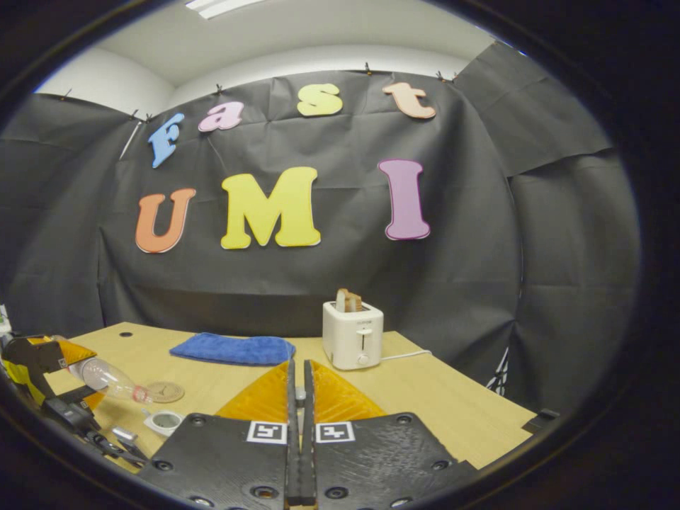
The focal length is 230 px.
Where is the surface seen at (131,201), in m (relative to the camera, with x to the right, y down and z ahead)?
(-0.994, -0.315, 0.735)

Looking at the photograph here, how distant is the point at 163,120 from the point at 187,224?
99.4 cm

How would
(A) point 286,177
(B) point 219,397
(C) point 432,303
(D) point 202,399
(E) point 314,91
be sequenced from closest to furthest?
(D) point 202,399 < (B) point 219,397 < (C) point 432,303 < (A) point 286,177 < (E) point 314,91

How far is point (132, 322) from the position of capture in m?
0.656

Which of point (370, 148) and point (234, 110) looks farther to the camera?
point (234, 110)

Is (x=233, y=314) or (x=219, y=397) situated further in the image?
(x=233, y=314)

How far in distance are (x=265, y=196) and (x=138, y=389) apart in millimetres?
763

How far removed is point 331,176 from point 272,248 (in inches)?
13.52

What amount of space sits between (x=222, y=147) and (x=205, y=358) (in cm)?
92.0

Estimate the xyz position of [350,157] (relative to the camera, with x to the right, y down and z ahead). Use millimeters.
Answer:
(52, -395, 756)

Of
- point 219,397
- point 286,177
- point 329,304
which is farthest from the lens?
point 286,177

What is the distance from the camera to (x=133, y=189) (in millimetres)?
752

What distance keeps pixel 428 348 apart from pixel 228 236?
81.1 centimetres

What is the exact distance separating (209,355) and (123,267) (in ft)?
2.221

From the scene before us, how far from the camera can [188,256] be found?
0.702 meters

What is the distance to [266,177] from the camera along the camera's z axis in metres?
0.758

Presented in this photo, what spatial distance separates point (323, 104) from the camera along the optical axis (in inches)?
32.44

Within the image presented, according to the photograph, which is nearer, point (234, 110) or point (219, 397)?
point (219, 397)

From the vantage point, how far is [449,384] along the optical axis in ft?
1.186

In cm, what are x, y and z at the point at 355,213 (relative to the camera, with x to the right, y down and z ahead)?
(5.1, -14.8, 71.3)

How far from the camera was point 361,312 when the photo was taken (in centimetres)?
51.3

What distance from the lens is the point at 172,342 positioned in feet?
1.810

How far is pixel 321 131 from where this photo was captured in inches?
31.21
